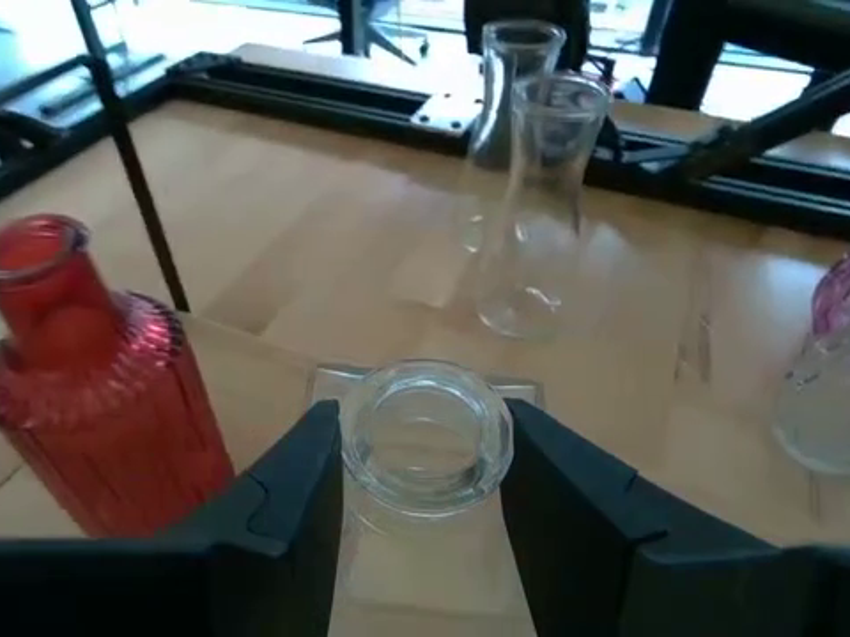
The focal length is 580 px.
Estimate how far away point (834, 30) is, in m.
0.555
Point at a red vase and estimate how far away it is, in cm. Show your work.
Pixel: (94, 390)
Edges: (8, 436), (172, 313)
Apparent size = √((172 − 8)² + (436 − 313)²) = 205 px
True size ≈ 5.5 cm
Distance = focal length × true size ÷ apparent size = 580 × 5.5 ÷ 205 = 15.6 cm
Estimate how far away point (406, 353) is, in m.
0.345
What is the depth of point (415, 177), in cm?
48.7
